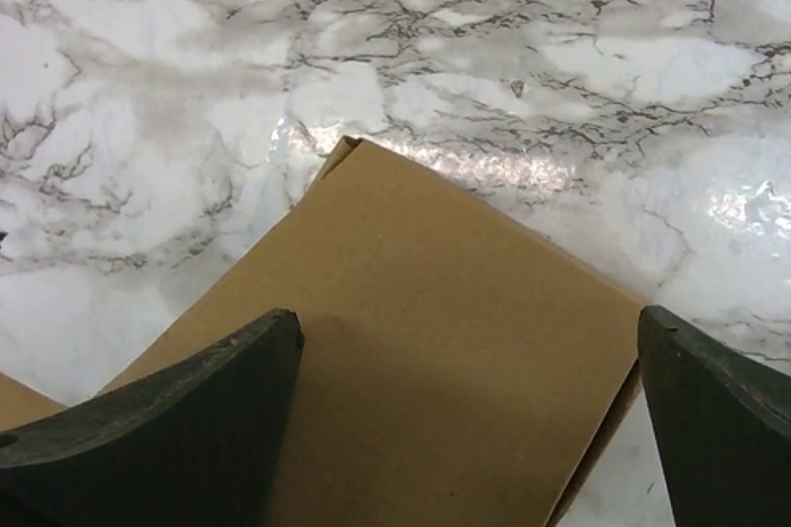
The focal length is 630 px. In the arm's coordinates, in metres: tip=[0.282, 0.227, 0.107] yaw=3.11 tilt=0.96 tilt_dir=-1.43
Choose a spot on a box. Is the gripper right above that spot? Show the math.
Box: pixel (466, 377)
Spot straight below the gripper: (478, 320)
Error right in the image ≈ -0.003 m
Error up in the image ≈ -0.014 m
Image right, in the arm's axes = (cos(yaw), sin(yaw)) = (cos(3.11), sin(3.11)) = (-1.000, 0.032)
Image up, in the arm's axes = (-sin(yaw), cos(yaw)) = (-0.032, -1.000)
Move = error right × image right + error up × image up = -0.003 × (-1.000, 0.032) + (-0.014) × (-0.032, -1.000) = (0.003, 0.014) m
Target = tip + move = (0.282, 0.227) + (0.003, 0.014) = (0.285, 0.241) m
Distance to move = √(0.003² + 0.014²) = 0.014 m
Lined up (within 0.02 m)? 0.014 < 0.02, so yes
